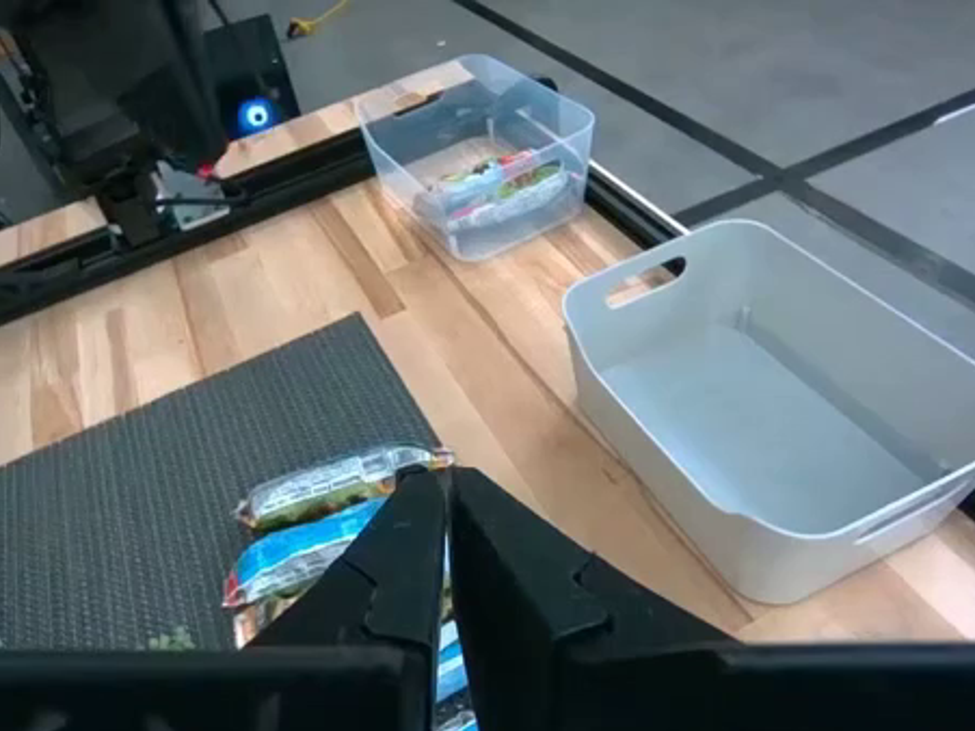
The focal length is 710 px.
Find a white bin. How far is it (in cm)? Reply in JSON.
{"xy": [798, 418], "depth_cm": 41.4}
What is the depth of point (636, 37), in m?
2.703
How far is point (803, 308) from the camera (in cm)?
41.1
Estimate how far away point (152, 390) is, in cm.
55.2
